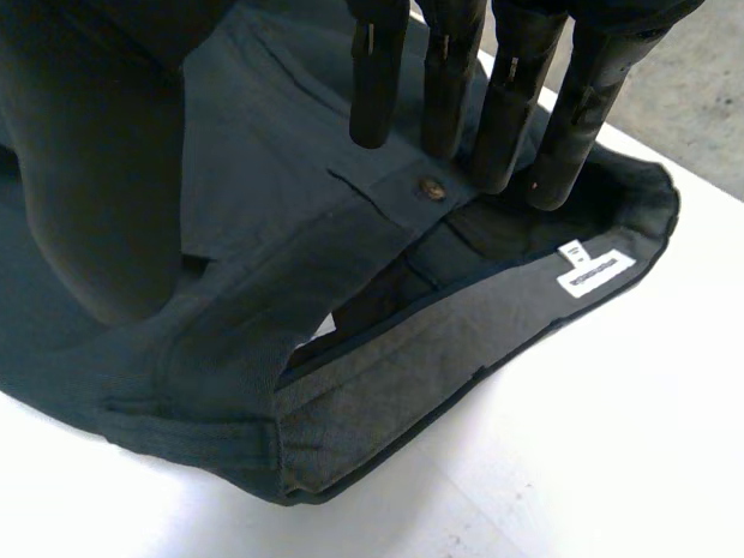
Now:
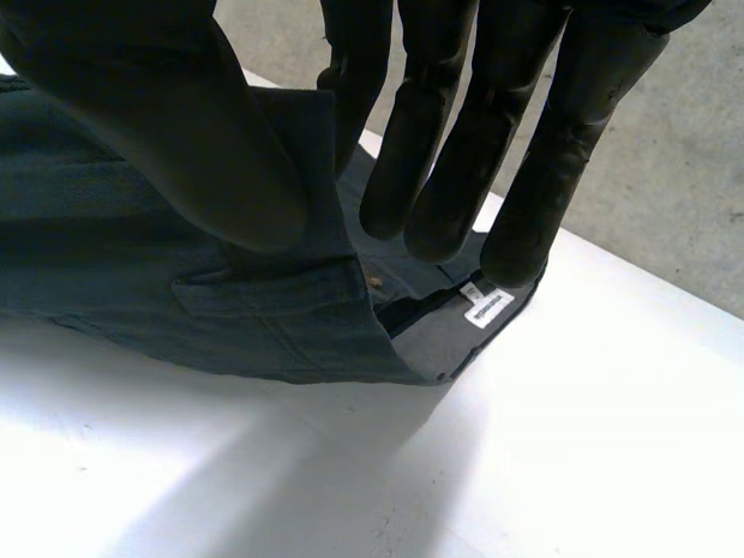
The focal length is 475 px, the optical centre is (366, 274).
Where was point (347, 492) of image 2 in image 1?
[413, 495]
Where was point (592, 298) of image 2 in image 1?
[737, 273]
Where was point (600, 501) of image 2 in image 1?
[731, 546]
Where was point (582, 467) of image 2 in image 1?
[709, 497]
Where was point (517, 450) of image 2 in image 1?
[626, 464]
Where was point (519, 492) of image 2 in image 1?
[623, 520]
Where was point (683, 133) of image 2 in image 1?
out of view
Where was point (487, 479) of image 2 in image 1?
[585, 498]
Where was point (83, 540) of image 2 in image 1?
[115, 515]
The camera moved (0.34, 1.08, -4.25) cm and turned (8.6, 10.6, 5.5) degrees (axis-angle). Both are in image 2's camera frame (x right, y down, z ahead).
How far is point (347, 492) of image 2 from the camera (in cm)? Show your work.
Same point in image 1: (413, 495)
Lens distortion: small
With the camera's turn undone = (413, 495) rotated by (-8.6, -10.6, -5.5) degrees = (351, 586)
Parallax in y = 586 - 492 = 94 px
Pixels from centre = 586 - 274 = 312 px
Depth = (focal length * move down - pixels from centre * move ahead) / parallax = (475 * 1.08 - 312 * (-4.25)) / 94 = (513 - (-1326)) / 94 = 1839 / 94 = 19.6 cm
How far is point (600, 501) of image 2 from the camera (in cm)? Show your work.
Same point in image 1: (731, 546)
Lens distortion: small
With the camera's turn undone = (731, 546) rotated by (-8.6, -10.6, -5.5) degrees = (658, 575)
Parallax in y = 575 - 501 = 74 px
Pixels from centre = 575 - 274 = 301 px
Depth = (focal length * move down - pixels from centre * move ahead) / parallax = (475 * 1.08 - 301 * (-4.25)) / 74 = (513 - (-1279.25)) / 74 = 1792.25 / 74 = 24.2 cm
